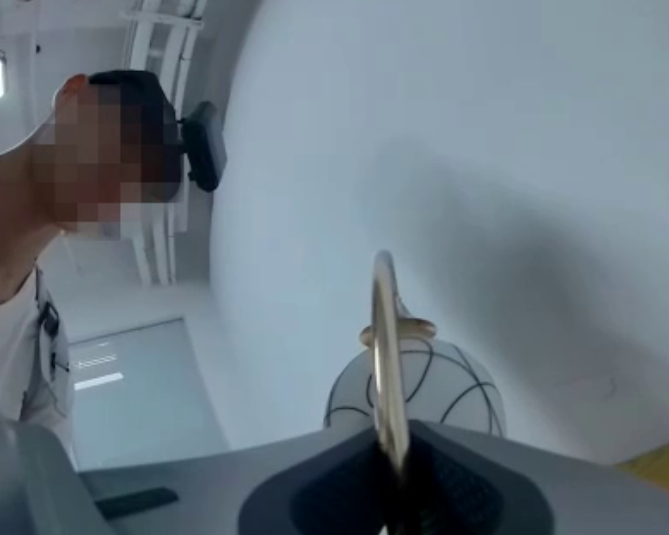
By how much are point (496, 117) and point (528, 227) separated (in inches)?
6.81

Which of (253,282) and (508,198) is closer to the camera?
(508,198)

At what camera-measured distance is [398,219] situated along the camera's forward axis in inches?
18.34

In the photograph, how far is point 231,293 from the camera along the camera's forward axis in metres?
1.698

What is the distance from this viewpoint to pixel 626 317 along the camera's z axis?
17.5cm

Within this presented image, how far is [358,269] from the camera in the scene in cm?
56.9

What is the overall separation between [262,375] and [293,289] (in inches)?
28.84

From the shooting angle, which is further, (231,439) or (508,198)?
(231,439)

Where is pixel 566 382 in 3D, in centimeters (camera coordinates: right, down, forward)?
(29.5, 15.1, 22.9)

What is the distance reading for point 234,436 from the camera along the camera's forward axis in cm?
180.2

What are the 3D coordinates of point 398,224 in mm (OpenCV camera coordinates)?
(115, -81, 467)

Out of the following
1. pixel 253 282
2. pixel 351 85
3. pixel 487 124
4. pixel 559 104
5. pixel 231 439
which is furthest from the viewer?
pixel 231 439

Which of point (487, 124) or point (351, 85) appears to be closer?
point (487, 124)

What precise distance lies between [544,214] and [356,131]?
428 mm

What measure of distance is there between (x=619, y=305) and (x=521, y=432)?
238 mm

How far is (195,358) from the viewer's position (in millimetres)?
2130

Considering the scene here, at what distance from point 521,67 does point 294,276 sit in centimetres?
76.6

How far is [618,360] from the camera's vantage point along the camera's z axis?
0.179 meters

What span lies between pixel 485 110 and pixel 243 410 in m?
2.327

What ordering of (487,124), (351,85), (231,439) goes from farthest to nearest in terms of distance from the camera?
(231,439) → (351,85) → (487,124)

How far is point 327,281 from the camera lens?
67.9 centimetres

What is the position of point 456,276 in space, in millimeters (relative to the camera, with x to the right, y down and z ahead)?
(187, 12, 370)

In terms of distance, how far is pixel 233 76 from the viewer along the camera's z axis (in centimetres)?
142.2
